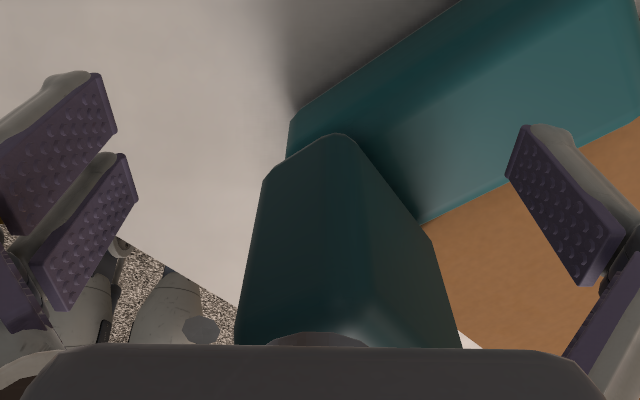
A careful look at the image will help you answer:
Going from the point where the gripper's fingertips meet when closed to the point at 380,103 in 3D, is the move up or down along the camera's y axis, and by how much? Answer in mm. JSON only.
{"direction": "up", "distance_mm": 25}

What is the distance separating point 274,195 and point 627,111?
0.500 feet

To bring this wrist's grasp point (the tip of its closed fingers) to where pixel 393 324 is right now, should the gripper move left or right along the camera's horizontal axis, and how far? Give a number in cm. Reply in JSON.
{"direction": "right", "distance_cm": 2.1}

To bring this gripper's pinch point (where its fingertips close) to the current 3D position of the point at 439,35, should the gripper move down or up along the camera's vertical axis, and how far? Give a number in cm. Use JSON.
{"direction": "up", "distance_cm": 5.5}

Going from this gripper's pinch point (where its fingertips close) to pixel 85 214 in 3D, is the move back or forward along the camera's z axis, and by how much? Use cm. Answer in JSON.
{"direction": "back", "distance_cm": 2.0}

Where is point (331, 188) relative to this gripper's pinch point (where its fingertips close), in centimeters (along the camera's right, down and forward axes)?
(0.5, 1.3, 1.4)

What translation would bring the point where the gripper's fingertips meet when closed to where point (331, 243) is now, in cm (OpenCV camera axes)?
(0.4, 3.0, -0.7)

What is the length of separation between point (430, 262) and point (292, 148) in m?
0.083

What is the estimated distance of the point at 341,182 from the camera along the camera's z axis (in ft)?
0.488

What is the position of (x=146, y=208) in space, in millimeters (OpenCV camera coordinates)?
(-119, 6, 291)

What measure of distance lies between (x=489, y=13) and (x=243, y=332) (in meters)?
0.152

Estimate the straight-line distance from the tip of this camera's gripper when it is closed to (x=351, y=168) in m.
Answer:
0.029

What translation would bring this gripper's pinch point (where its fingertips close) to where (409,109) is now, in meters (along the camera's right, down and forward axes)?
(0.039, -0.021, 0.049)

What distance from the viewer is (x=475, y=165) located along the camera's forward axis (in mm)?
196

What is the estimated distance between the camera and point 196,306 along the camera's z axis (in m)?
0.683

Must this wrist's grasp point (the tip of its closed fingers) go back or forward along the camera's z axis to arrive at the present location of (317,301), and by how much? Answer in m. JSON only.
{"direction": "back", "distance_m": 0.020}

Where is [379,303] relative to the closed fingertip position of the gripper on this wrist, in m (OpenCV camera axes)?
(0.017, 0.045, -0.017)

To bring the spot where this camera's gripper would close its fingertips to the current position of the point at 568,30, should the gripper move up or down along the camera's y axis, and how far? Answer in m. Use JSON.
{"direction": "up", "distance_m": 0.047}

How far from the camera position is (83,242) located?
0.112 m

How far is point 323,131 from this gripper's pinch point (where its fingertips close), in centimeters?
6.6
